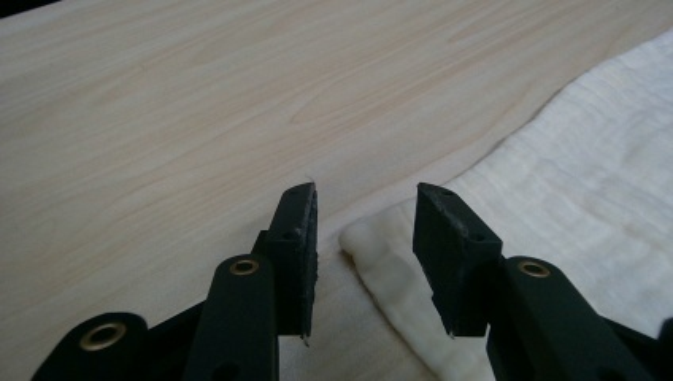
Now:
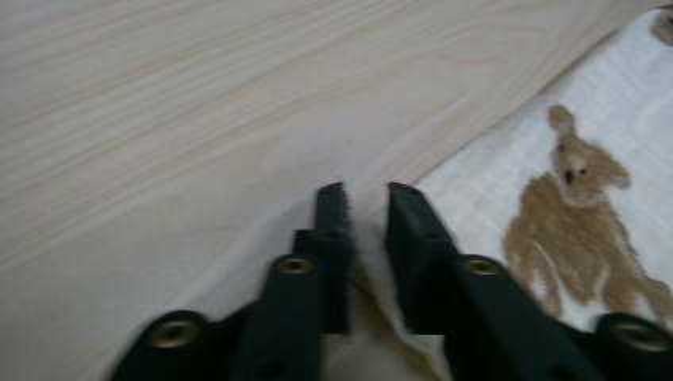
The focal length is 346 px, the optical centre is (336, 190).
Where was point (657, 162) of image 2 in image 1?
out of view
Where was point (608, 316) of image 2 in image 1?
on the gripper
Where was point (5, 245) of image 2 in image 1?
out of view
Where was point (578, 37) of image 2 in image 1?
out of view
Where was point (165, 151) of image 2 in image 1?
out of view
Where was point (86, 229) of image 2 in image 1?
out of view
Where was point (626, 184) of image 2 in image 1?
out of view
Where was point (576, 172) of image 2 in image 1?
out of view
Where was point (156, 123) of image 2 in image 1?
out of view
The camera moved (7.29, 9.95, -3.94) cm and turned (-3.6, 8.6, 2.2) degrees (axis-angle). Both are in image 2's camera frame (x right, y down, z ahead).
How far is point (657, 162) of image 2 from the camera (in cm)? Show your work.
Match in image 1: out of view, so can't triangulate
Depth by eye ≈ 12.8 cm
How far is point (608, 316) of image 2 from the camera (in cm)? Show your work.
Match in image 1: it moves with the camera, so can't triangulate
Depth by eye ≈ 5.8 cm
